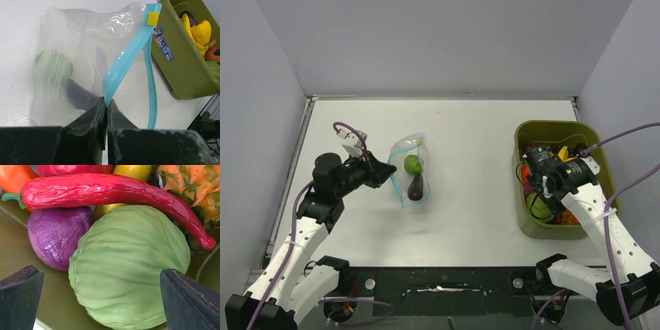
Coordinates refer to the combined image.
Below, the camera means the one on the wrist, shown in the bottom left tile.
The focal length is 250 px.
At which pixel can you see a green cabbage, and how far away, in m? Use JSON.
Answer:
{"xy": [131, 267], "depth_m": 0.169}

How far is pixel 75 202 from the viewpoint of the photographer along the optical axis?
20.2 cm

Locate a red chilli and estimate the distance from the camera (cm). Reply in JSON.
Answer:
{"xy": [111, 191], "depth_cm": 19.7}

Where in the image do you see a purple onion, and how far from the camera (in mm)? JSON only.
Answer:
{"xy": [57, 234], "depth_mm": 207}

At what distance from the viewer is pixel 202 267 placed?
24.5 centimetres

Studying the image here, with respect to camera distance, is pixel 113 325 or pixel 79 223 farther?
pixel 79 223

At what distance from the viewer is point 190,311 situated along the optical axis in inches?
4.00

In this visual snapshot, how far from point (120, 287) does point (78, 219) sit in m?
0.075

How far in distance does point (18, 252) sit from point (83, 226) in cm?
6.3

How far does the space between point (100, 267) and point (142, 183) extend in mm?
77

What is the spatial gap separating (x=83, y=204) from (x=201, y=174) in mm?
93

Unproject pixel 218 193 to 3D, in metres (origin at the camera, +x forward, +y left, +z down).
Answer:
(0.184, -0.079, -0.039)

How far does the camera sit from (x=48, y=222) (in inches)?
8.27

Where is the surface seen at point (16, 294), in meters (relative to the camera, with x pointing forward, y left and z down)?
(0.108, 0.040, 0.020)

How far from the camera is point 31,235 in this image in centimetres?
21.2

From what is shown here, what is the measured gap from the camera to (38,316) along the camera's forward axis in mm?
176

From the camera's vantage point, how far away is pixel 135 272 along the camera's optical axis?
0.170 m

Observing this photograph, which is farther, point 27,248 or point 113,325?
point 27,248

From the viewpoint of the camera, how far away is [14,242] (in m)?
0.234

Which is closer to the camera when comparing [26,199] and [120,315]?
[120,315]
